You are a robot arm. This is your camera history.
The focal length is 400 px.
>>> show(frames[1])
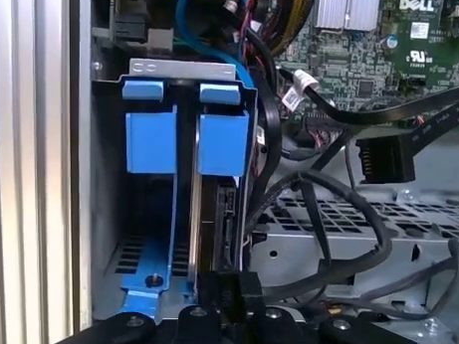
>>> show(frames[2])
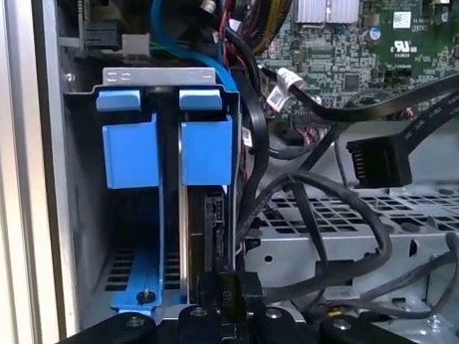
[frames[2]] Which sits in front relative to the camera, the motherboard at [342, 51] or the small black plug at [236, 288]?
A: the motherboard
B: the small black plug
B
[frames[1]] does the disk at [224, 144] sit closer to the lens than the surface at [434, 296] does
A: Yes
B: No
A
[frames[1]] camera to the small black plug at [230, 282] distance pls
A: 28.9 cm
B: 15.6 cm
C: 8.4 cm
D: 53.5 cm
B
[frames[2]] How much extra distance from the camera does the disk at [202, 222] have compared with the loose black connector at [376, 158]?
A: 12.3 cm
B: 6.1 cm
B
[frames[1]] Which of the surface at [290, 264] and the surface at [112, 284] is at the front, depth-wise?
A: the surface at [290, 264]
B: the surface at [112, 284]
B
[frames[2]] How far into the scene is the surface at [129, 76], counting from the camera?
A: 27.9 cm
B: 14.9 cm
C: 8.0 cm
B
